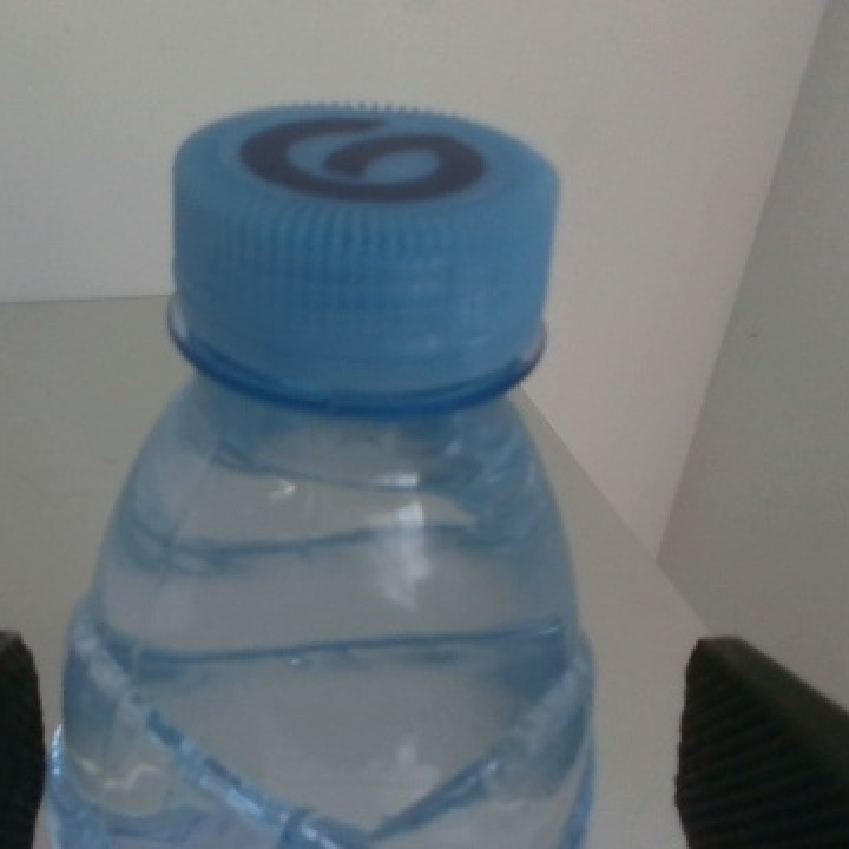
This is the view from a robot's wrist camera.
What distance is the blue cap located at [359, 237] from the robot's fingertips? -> The fingertips are 298 mm from the blue cap located at [359, 237].
